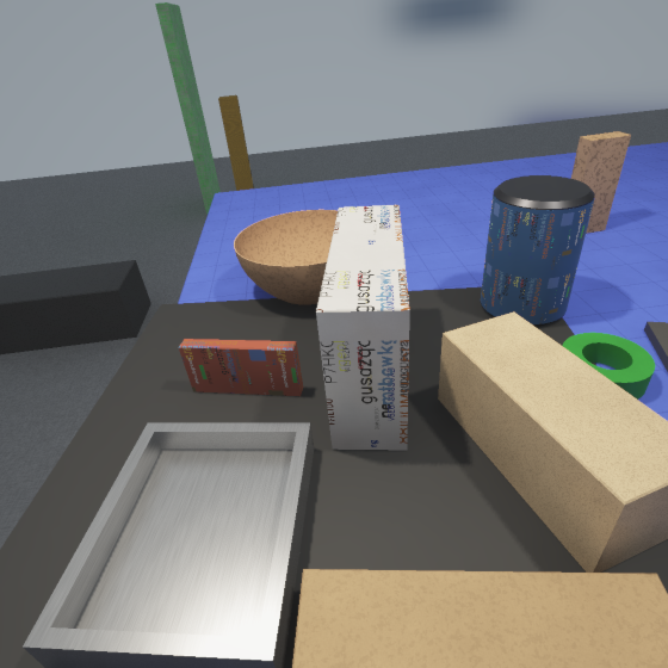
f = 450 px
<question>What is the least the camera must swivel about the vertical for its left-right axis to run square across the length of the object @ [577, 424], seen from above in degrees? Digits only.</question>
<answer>18</answer>
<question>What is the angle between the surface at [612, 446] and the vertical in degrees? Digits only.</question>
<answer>90</answer>
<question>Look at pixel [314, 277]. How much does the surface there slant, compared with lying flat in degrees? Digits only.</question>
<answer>78</answer>
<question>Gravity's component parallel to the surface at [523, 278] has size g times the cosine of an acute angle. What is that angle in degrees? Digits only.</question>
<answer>0</answer>
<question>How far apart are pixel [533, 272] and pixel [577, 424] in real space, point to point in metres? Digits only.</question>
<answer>0.17</answer>
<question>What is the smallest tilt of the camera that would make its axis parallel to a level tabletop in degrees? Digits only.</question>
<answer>35</answer>
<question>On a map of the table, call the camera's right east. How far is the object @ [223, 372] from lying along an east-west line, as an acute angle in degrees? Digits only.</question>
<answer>8</answer>
